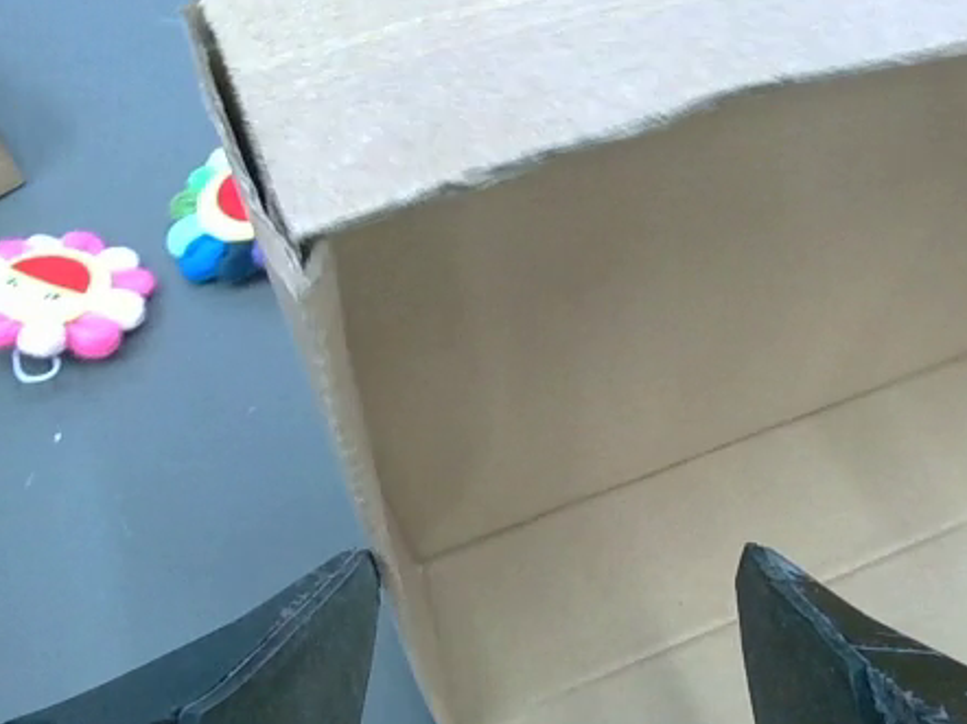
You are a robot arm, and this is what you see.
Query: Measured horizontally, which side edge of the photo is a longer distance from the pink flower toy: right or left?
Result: right
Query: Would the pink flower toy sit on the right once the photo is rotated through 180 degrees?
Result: yes
